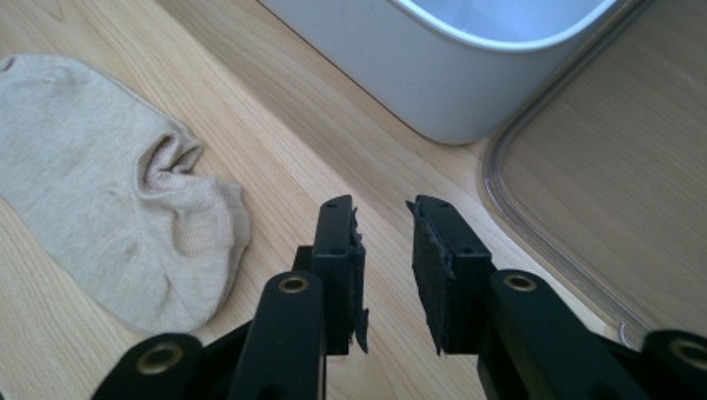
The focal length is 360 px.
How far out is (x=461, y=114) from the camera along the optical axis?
0.501 ft

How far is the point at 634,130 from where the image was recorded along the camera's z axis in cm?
18.8

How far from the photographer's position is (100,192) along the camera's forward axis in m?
0.186

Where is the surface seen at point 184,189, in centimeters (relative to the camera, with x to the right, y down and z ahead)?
(-8.4, -0.5, 18.1)

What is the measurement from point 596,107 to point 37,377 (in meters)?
0.301

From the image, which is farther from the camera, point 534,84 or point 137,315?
point 137,315

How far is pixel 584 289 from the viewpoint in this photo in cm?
16.5

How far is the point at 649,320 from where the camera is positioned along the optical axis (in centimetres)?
16.0

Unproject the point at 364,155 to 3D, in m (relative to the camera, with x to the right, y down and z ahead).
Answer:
(0.006, -0.023, 0.190)

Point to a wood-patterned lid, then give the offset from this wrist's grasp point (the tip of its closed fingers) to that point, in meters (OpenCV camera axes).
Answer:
[616,167], offset (0.125, -0.023, 0.070)

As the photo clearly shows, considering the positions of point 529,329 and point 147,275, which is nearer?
point 529,329

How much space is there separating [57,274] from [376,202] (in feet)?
0.519

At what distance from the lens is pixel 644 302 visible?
0.162 meters

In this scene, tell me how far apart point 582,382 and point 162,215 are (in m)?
0.184

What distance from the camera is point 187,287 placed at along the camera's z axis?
17.0cm

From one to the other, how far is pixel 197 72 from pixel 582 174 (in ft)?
0.710

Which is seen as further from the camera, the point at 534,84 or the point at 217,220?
the point at 217,220

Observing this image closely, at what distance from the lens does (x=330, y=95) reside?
0.201 metres

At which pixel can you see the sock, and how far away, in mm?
[107, 192], 186 mm
